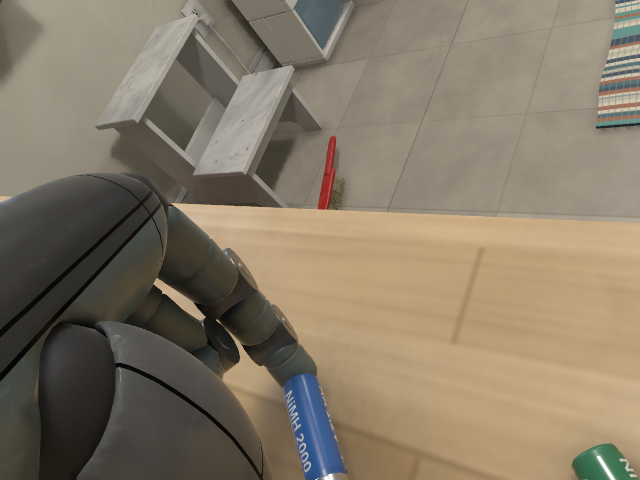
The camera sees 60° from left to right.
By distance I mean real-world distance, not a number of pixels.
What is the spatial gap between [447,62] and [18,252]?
1.746 m

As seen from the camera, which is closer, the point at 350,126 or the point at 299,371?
the point at 299,371

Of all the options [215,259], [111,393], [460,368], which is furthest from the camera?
[460,368]

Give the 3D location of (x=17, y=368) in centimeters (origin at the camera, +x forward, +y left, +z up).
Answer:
(7.3, 4.0, -1.7)

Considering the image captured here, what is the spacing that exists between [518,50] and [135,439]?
66.23 inches

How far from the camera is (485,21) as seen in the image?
169.3 cm

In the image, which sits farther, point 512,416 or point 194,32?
point 194,32

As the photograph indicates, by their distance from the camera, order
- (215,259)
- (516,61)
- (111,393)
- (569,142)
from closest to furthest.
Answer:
(111,393)
(215,259)
(569,142)
(516,61)

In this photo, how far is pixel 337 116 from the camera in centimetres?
183.6

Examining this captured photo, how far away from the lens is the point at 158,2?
71.69 inches

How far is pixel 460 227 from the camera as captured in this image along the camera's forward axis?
9.17 inches

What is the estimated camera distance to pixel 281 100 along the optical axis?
1.674m

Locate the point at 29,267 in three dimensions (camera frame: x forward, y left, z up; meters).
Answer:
(0.086, 0.045, -0.004)

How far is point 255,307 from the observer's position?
0.193 metres

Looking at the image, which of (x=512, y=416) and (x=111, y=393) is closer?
(x=111, y=393)

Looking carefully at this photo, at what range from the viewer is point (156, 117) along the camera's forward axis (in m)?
1.844

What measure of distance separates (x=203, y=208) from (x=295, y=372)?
0.538 feet

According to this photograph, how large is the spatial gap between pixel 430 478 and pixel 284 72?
5.253 feet

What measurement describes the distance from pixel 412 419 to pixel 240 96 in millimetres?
1643

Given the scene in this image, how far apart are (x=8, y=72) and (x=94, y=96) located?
0.804 ft

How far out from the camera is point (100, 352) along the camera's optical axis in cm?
8.6

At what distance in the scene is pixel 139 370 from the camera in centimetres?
8.5

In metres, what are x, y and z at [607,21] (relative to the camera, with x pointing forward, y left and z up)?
(1.439, -0.750, 0.570)
